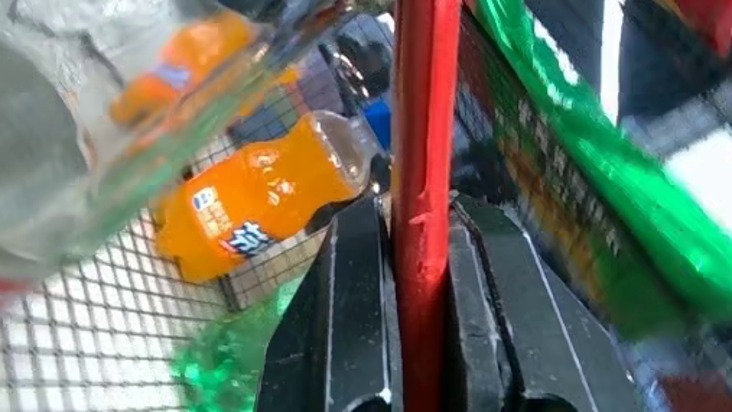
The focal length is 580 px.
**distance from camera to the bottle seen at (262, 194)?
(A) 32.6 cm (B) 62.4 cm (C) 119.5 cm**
(A) 32.6 cm

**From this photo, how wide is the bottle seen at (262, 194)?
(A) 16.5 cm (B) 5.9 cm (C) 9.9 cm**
(B) 5.9 cm

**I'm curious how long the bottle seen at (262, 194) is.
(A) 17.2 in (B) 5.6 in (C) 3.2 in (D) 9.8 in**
(B) 5.6 in

